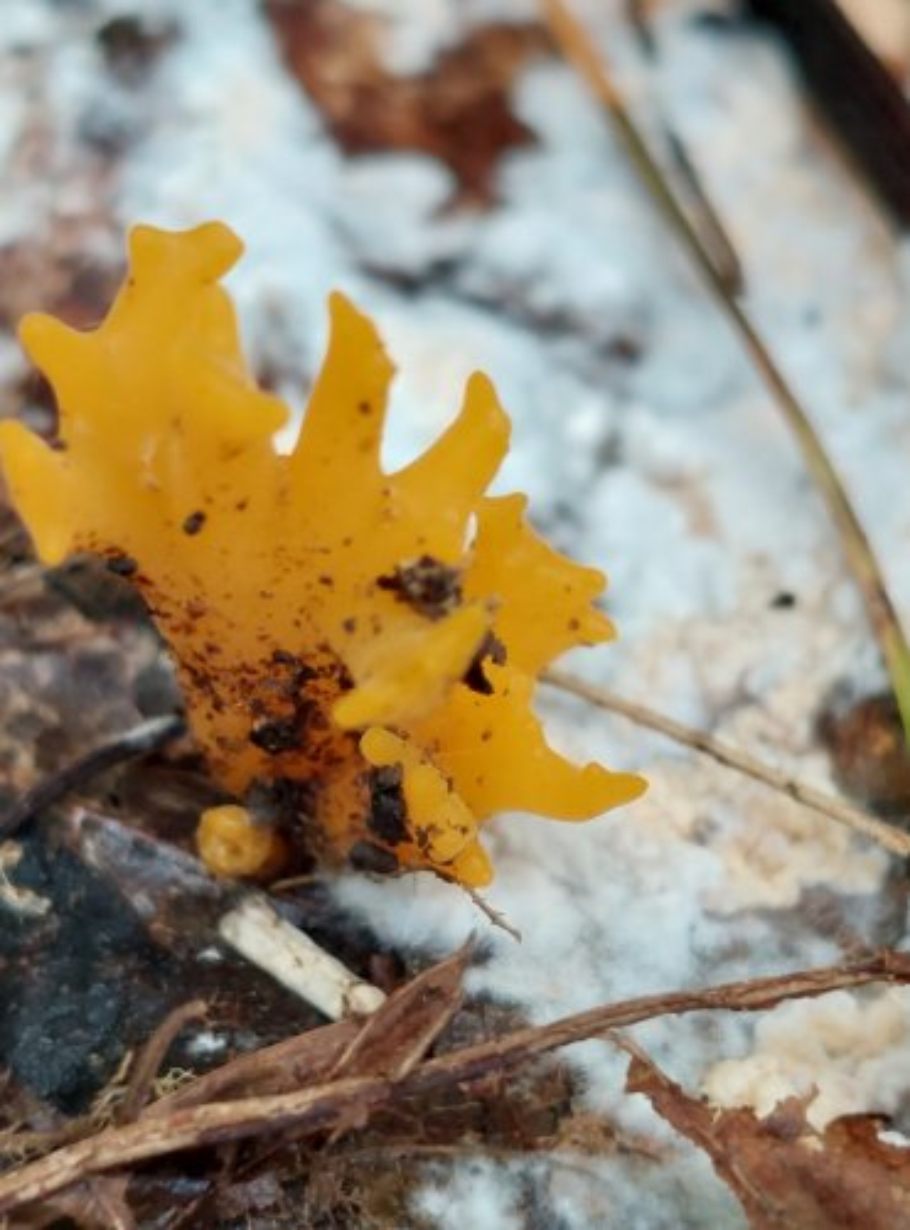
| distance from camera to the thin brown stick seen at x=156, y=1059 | 150 millimeters |
